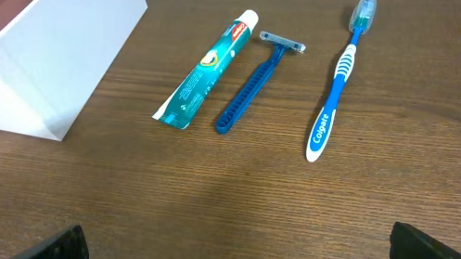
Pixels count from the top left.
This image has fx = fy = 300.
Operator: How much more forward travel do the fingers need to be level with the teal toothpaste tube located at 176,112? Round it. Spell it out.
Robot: sixteen centimetres
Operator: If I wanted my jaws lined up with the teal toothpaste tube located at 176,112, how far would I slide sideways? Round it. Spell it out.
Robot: left five centimetres
